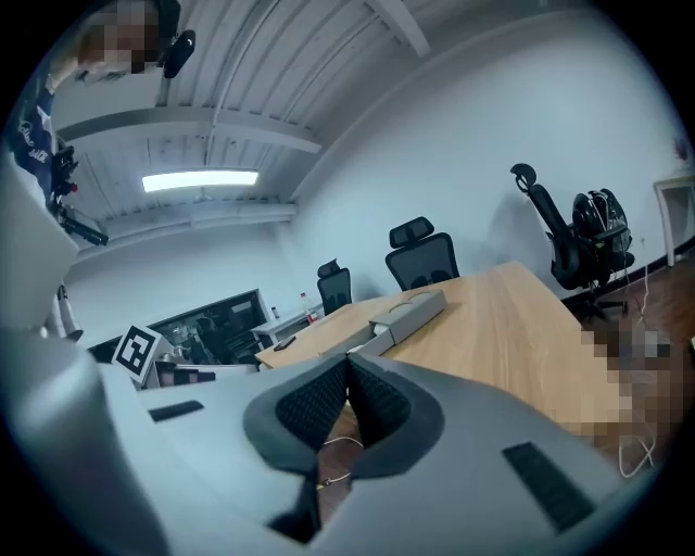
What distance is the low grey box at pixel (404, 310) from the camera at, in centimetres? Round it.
around 47 centimetres

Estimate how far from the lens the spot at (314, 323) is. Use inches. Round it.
around 41 inches

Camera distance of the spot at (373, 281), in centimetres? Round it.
around 208 centimetres

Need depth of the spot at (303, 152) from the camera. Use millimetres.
around 2102 millimetres

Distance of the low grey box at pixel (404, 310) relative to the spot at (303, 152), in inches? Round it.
around 106 inches

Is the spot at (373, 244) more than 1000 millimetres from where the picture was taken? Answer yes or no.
yes

